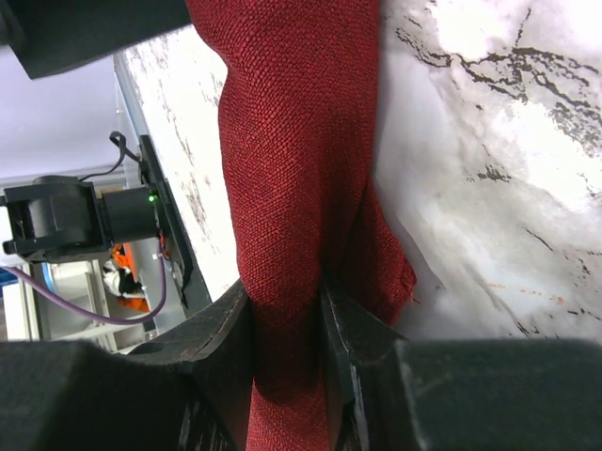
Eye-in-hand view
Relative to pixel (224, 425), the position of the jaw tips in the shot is higher.
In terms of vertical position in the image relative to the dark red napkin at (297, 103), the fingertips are further down.
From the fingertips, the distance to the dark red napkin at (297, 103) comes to 0.08 m.
